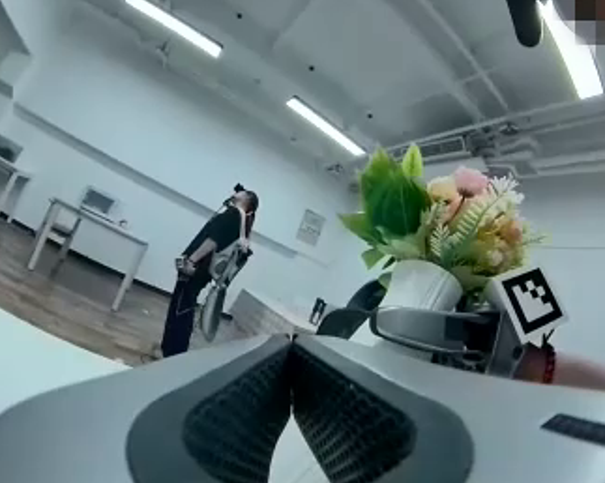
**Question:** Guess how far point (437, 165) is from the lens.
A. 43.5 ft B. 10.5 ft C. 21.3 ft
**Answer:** B

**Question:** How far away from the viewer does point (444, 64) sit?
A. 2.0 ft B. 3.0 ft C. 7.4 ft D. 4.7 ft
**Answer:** C

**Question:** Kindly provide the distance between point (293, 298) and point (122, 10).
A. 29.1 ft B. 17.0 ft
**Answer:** B

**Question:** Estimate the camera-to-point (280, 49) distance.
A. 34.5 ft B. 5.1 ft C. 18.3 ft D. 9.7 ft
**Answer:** D

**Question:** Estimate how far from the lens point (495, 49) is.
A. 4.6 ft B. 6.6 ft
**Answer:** B

